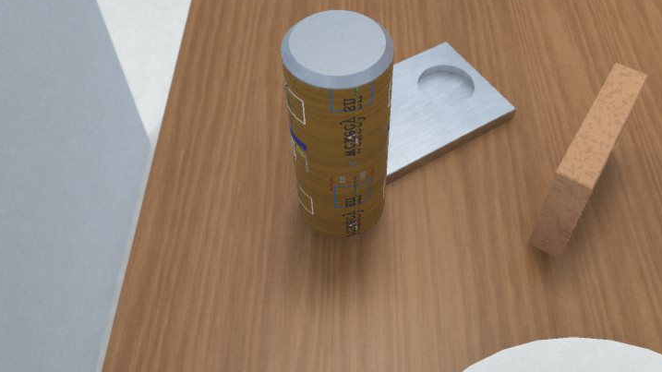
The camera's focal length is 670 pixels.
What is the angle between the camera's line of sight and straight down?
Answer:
36 degrees
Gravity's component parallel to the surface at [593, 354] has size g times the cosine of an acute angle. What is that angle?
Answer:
61 degrees
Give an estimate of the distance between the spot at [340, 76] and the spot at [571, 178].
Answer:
5.2in
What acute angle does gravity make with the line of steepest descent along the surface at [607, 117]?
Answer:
90 degrees
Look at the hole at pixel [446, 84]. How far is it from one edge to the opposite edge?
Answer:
1.6in
